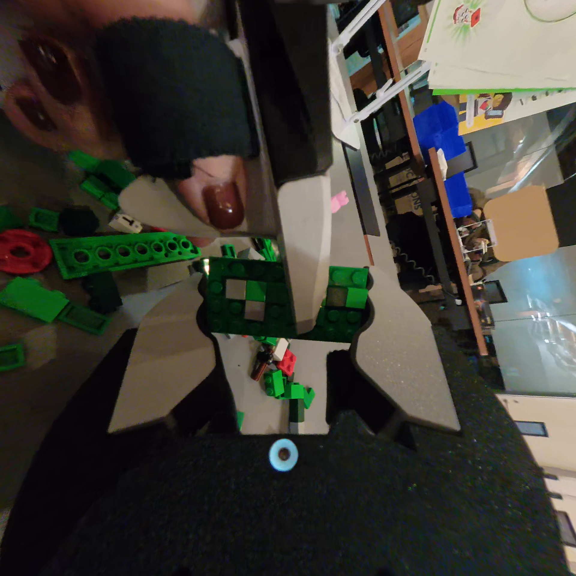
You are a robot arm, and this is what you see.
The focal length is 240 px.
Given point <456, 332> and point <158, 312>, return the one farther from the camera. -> Point <456, 332>
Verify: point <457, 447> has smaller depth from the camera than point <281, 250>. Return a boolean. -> True
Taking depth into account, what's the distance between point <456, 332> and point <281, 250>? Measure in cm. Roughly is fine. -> 428 cm
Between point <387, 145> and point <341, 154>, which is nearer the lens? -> Point <341, 154>
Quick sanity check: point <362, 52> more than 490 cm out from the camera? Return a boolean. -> False
